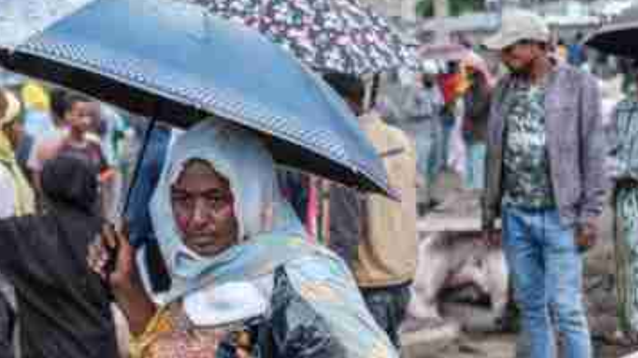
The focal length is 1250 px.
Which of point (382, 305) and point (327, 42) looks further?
point (382, 305)

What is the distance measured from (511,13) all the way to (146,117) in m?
2.96

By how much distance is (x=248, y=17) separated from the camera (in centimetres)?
403

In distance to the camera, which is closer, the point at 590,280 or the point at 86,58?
the point at 86,58

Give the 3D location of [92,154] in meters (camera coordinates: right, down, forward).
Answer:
(-1.37, -0.15, 7.49)

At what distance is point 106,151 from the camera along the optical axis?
30.2 feet

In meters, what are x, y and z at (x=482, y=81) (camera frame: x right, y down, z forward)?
(1.62, -0.97, 12.51)

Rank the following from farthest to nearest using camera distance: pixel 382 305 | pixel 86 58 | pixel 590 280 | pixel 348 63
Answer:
pixel 590 280 → pixel 382 305 → pixel 348 63 → pixel 86 58

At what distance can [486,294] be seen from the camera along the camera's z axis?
25.2 ft

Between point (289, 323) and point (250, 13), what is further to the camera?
point (250, 13)

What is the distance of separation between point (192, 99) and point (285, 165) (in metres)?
0.53

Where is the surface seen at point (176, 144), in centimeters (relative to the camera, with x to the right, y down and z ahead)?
(-29, -7, 253)

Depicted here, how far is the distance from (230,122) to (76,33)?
357 millimetres

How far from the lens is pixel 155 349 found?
255cm

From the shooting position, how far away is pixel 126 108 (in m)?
2.86

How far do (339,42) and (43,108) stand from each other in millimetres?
7675

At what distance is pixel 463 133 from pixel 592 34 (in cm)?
632

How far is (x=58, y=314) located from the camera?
14.8ft

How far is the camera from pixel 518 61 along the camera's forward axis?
18.4 ft

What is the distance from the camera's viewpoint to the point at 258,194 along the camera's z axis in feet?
8.19

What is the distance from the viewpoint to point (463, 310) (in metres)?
7.77

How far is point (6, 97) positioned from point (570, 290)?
2564 millimetres

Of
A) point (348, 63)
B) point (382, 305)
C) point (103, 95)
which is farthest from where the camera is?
point (382, 305)
